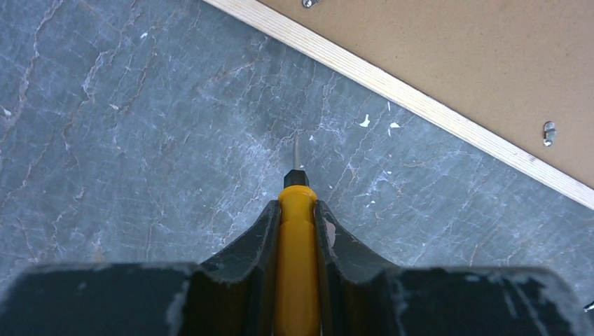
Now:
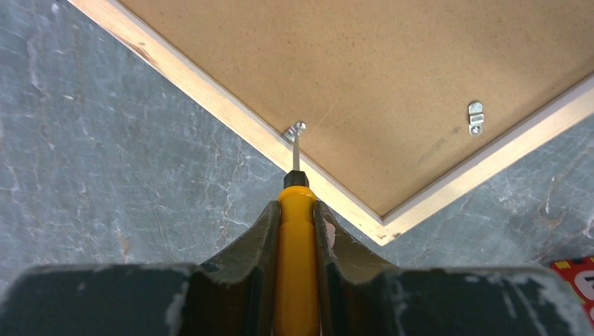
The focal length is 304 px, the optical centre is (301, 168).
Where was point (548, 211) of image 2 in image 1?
hidden
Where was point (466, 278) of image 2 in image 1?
on the gripper
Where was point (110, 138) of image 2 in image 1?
[138, 152]
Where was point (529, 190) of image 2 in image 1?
[461, 252]
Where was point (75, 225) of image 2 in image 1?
[45, 231]
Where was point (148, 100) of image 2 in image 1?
[193, 127]
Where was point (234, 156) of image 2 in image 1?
[252, 190]
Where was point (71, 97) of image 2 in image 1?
[117, 107]
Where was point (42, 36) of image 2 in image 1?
[117, 52]
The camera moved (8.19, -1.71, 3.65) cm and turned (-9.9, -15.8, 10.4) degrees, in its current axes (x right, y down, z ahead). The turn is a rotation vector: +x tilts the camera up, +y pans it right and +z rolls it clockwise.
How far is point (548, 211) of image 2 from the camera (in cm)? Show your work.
Match in image 1: hidden, so can't triangulate
Depth by eye ≈ 22.9 cm
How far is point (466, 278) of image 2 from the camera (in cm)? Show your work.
Match in image 1: it moves with the camera, so can't triangulate
Depth by eye ≈ 3.3 cm
